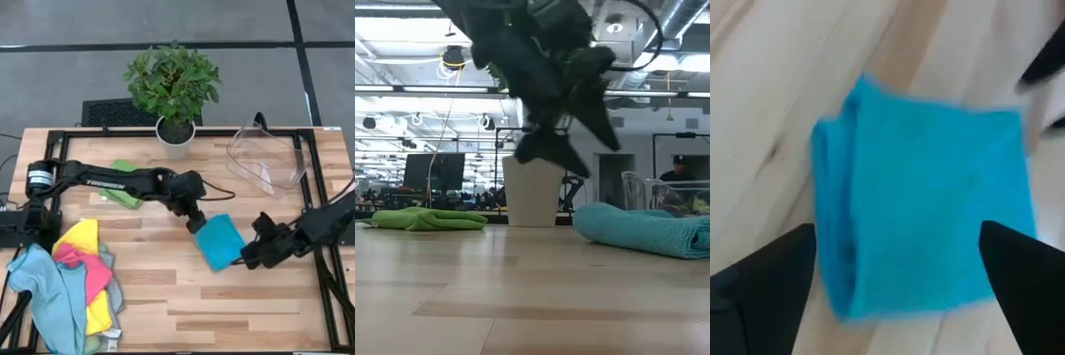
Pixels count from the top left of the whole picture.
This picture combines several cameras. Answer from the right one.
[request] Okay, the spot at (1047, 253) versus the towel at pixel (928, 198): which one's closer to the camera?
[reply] The spot at (1047, 253), by the look of it.
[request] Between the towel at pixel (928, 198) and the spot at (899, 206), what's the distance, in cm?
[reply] approx 2.1 centimeters
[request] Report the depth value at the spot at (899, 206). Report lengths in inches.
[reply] 7.6 inches, roughly.
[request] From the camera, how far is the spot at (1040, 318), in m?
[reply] Roughly 0.077 meters from the viewpoint.
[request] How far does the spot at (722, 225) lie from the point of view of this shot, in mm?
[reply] I'd estimate 159 millimeters.
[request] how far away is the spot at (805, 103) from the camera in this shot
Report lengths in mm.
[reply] Roughly 191 millimeters from the viewpoint.
